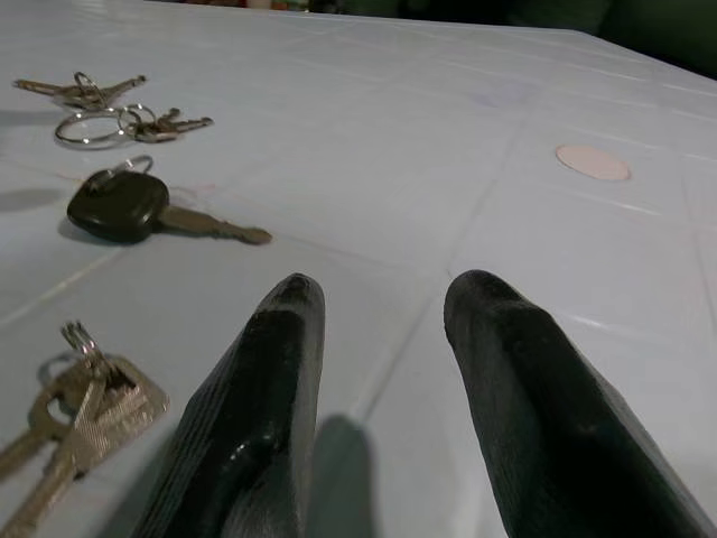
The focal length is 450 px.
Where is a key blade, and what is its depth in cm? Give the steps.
Position in the image: (183, 219)
Opposite edges: (160, 214), (269, 241)
Size in the image = sqrt((269 - 160)**2 + (241 - 214)**2) = 112 px
Actual size ~ 4.5 cm
Depth = focal length * actual size / size in the image = 450 * 4.5 / 112 = 18.1 cm
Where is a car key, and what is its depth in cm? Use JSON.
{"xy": [128, 207], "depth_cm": 17.3}
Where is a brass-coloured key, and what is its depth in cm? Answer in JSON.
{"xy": [83, 94], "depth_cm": 25.5}
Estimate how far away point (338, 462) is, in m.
0.12
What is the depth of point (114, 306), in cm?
14.7
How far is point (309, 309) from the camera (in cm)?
8.7
